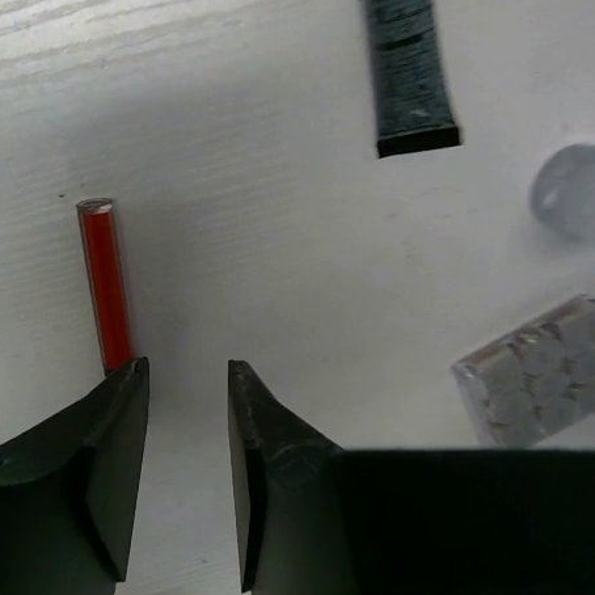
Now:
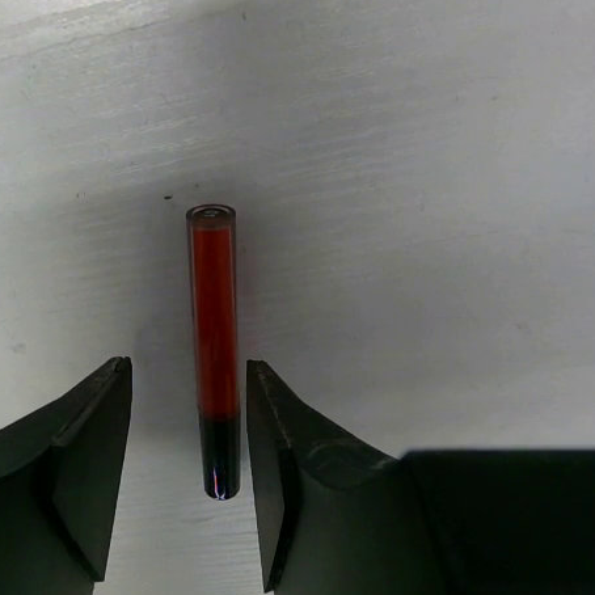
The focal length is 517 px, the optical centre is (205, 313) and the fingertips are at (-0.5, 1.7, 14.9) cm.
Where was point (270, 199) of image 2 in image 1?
[146, 191]
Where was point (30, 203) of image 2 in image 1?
out of view
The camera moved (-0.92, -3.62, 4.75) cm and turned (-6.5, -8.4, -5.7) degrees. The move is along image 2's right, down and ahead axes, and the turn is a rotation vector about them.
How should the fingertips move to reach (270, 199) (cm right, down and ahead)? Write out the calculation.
Match in image 1: (146, 191)
Lens distortion: small
With the camera's turn undone = (146, 191) rotated by (6.5, 8.4, 5.7) degrees = (237, 126)
Parallax in y = 126 - 199 = -73 px
Pixels from centre = 126 - 313 = -187 px
Depth = (focal length × move down - pixels from centre × move ahead) / parallax = (517 × (-3.62) - (-187) × 4.75) / (-73) = (-1871.54 - (-888.25)) / (-73) = -983.29 / (-73) = 13.5 cm
Right of the camera = (x - centre x) × depth / focal length = (270 - 205) × 13.5 / 517 = 1.7 cm
Down from the camera = (y - centre y) × depth / focal length = (199 - 313) × 13.5 / 517 = -3.0 cm
From the fingertips = (right, down, depth) - fingertips = (1.7, -3.0, 13.5) - (-0.5, 1.7, 14.9) = (2.2, -4.7, -1.4) cm
Is that point where the fingertips would close? no
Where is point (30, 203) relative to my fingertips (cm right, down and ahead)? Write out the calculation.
Match in image 1: out of view, so can't triangulate
Depth by eye ≈ 13.8 cm
Right of the camera = (x - centre x) × depth / focal length = (30 - 205) × 13.8 / 517 = -4.7 cm
Down from the camera = (y - centre y) × depth / focal length = (203 - 313) × 13.8 / 517 = -2.9 cm
From the fingertips = (right, down, depth) - fingertips = (-4.7, -2.9, 13.8) - (-0.5, 1.7, 14.9) = (-4.2, -4.6, -1.1) cm
Is that point where the fingertips would close? no
